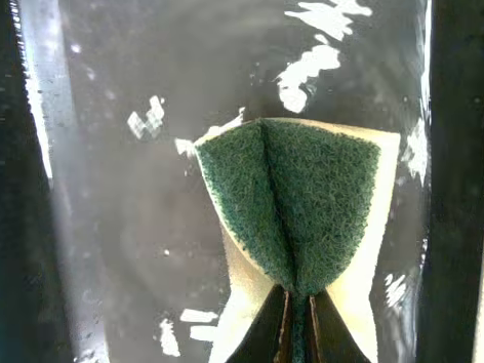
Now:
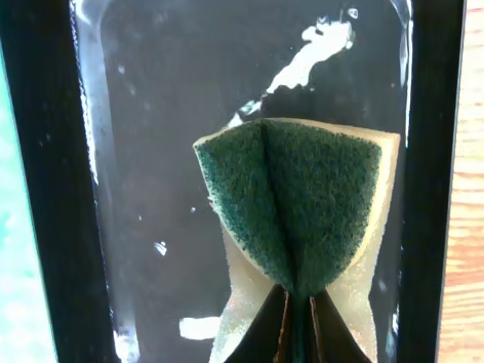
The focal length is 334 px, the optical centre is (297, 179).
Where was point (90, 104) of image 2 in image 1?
[41, 91]
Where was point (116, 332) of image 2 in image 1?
out of view
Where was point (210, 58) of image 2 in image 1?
[189, 36]
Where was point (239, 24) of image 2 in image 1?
out of view
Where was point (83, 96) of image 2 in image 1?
[31, 82]
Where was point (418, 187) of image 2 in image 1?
[442, 195]
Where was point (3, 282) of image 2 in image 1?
out of view
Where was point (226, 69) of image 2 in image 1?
[208, 49]
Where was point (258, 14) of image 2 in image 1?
out of view
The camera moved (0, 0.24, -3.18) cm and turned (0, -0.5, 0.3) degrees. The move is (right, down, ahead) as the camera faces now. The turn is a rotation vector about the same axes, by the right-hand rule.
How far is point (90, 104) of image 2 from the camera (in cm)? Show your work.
Match in image 1: (41, 91)
Lens distortion: small
Corrected for the turn = (41, 91) rotated by (0, 0.5, -0.3) degrees = (45, 93)
Shift in x = 45 - 90 = -45 px
Pixels from centre = 45 - 297 = -252 px
Depth = (focal length * move right - pixels from centre * move ahead) / shift = (334 * 0 - (-252) * (-3.18)) / (-45) = (0 - 801.36) / (-45) = -801.36 / (-45) = 17.8 cm
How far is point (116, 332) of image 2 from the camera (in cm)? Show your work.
Match in image 1: out of view, so can't triangulate
Depth by eye ≈ 20.1 cm
